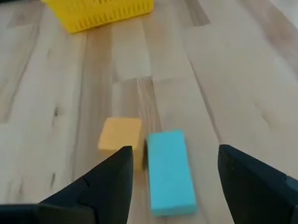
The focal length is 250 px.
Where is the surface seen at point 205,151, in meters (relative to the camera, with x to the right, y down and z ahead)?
(0.045, 0.032, 0.194)

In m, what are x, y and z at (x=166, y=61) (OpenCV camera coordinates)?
(0.020, -0.056, 0.278)

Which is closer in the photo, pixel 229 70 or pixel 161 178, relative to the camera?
pixel 161 178

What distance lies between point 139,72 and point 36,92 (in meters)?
0.12

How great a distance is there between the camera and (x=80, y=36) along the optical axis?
343mm

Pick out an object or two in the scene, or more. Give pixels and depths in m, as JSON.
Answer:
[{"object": "orange cube", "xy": [118, 136], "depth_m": 0.180}, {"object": "blue bar", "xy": [170, 173], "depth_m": 0.170}]

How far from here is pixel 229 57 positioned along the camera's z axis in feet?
0.87

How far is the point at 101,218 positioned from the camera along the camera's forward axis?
0.208 feet

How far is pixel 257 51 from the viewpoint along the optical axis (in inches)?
10.47

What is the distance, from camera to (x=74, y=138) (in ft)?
0.74

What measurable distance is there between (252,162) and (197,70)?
186mm

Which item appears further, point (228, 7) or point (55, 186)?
point (228, 7)

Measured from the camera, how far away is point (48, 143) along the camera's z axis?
22.5cm

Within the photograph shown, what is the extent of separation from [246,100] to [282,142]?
50 millimetres

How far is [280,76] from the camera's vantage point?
0.776 feet

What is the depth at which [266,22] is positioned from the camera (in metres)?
0.30

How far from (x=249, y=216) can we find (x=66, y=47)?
1.029ft

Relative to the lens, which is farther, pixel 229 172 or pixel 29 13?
pixel 29 13
